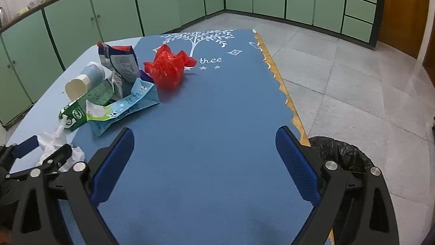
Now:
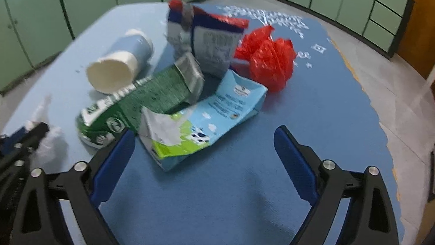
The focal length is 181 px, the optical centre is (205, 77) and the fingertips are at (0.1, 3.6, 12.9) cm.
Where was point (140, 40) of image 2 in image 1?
[93, 67]
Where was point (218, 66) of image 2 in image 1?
[133, 76]
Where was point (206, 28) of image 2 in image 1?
[114, 54]
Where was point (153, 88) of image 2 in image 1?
[96, 92]
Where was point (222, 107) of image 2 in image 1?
[131, 99]
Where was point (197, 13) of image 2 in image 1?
[107, 47]
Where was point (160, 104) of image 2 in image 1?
[99, 101]
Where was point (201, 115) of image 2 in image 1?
[119, 105]
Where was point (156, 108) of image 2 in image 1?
[98, 103]
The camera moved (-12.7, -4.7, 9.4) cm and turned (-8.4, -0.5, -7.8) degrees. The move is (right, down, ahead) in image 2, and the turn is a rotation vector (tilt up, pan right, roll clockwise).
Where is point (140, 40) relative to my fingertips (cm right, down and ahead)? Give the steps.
Same point in image 1: (93, 67)
Lens distortion: too large to triangulate
Depth ≈ 19.6 cm
Right of the camera ≈ -7.5 cm
Down from the camera ≈ -4.2 cm
From the fingertips = (right, down, depth) − fingertips = (-7.5, -4.2, 19.6) − (0.1, 3.6, 12.9) = (-7.6, -7.8, 6.7) cm
Between the fingers? no
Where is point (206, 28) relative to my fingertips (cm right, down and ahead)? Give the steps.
Same point in image 1: (114, 54)
Lens distortion: too large to triangulate
Depth ≈ 14.5 cm
Right of the camera = (x − centre x) × depth / focal length = (206 − 205) × 14.5 / 181 = 0.1 cm
Down from the camera = (y − centre y) × depth / focal length = (28 − 77) × 14.5 / 181 = -3.9 cm
From the fingertips = (right, down, depth) − fingertips = (0.1, -3.9, 14.5) − (0.1, 3.6, 12.9) = (0.0, -7.5, 1.6) cm
Between the fingers? no
